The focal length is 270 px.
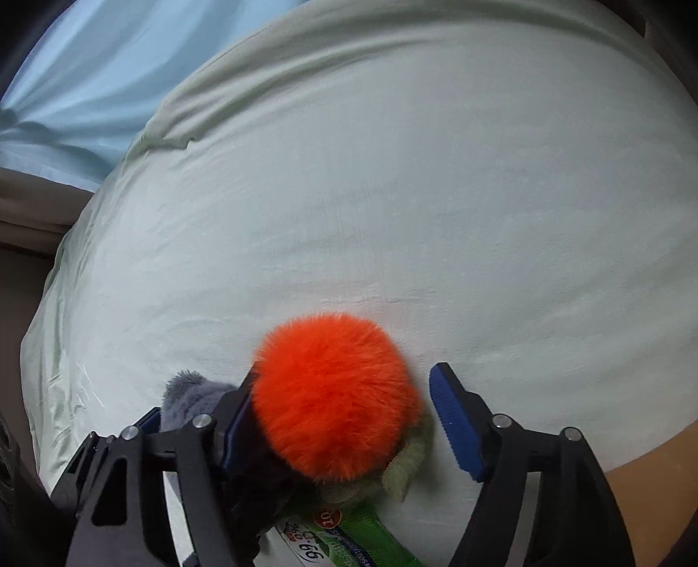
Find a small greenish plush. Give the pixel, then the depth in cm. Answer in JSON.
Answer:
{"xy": [406, 462], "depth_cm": 8.7}

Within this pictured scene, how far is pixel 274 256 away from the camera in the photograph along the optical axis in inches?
6.52

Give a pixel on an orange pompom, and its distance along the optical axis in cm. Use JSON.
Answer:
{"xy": [332, 393], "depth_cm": 8.5}

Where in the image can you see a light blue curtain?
(66, 87)

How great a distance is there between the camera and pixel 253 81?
0.658 feet

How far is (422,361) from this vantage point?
4.96 inches

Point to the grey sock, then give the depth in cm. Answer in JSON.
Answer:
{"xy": [188, 393], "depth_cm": 10.3}

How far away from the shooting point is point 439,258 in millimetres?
130

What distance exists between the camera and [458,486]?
10.9 centimetres

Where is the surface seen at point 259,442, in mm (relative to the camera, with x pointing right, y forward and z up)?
(-35, 90, -57)

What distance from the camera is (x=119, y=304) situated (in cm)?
25.0

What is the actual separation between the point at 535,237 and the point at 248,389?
0.498ft

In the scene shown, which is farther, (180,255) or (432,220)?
(180,255)

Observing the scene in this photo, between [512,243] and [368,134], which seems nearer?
[512,243]

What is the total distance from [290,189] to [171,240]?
0.470 ft

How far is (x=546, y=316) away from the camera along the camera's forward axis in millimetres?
106

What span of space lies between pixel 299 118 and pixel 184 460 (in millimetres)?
230

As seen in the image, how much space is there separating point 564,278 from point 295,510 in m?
0.188

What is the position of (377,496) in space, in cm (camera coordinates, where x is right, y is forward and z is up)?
(1.6, 12.0, -11.2)

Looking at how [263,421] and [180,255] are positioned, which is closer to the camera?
[263,421]

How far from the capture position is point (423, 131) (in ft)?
0.466
